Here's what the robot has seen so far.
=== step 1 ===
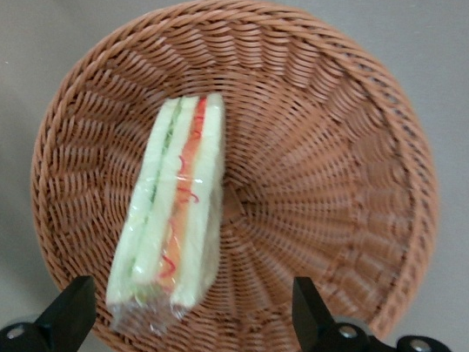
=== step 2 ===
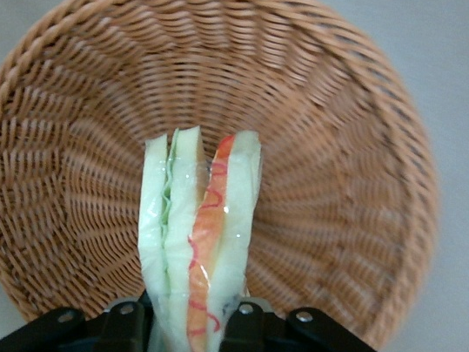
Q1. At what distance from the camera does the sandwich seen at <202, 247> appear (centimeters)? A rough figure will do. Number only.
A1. 12

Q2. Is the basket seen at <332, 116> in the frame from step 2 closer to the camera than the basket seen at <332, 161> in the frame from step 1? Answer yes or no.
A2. yes

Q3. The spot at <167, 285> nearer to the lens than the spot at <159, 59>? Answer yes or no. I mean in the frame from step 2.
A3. yes

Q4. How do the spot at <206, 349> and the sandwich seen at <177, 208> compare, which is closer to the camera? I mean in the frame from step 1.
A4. sandwich seen at <177, 208>

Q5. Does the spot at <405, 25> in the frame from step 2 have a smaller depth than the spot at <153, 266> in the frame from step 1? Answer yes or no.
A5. no

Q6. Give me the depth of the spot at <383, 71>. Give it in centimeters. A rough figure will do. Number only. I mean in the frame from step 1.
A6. 21

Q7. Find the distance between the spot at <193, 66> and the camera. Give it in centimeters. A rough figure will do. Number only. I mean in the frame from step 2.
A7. 22

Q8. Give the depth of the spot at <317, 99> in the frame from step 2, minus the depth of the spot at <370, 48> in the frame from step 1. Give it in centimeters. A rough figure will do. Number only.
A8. -4

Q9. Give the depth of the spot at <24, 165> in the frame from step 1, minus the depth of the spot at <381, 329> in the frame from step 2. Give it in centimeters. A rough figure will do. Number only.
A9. 10

